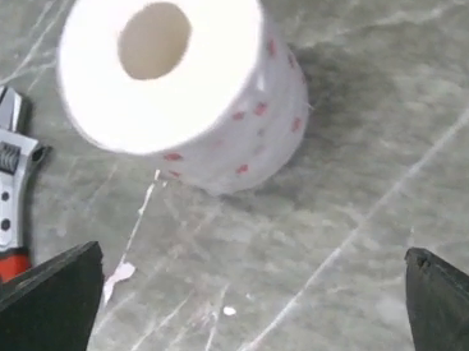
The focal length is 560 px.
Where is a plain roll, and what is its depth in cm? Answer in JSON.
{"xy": [179, 74], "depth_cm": 26.1}
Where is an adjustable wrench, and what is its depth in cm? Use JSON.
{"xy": [10, 152], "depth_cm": 40.3}
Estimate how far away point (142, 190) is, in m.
0.384
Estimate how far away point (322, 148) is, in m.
0.355
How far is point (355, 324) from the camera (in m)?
0.331
